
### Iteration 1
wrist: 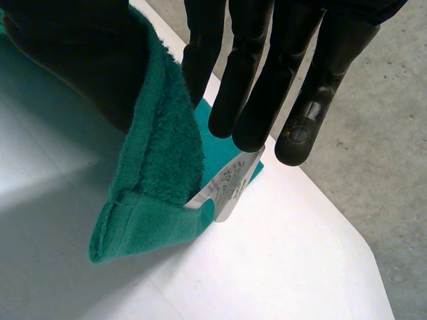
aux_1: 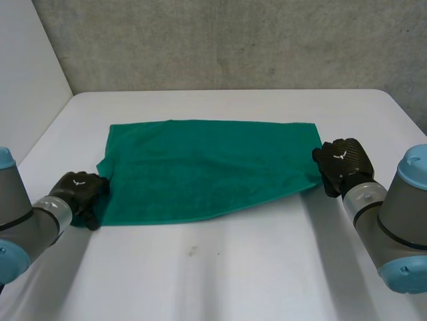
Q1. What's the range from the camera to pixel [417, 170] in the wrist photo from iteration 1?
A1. approx. 57.4 cm


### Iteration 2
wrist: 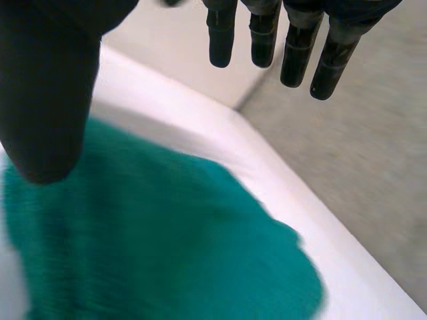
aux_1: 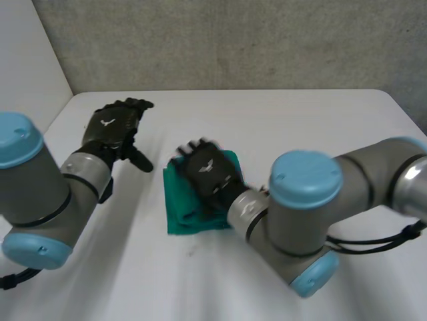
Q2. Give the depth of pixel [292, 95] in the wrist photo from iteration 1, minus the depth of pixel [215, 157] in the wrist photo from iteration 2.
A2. 16.9 cm

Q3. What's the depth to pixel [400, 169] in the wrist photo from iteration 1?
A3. approx. 58.5 cm

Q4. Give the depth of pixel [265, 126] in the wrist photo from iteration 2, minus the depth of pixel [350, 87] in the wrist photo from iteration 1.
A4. 25.7 cm

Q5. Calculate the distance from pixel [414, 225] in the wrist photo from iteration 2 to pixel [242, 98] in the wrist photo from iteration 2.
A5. approx. 59.4 cm

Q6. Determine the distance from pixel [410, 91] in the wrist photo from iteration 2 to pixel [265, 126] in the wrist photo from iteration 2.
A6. approx. 37.8 cm

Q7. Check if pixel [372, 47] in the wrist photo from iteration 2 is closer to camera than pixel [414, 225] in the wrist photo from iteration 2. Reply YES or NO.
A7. NO

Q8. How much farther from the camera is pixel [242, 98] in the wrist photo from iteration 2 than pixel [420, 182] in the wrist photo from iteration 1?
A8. 32.8 cm

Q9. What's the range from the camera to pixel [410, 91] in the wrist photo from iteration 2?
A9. approx. 57.7 cm

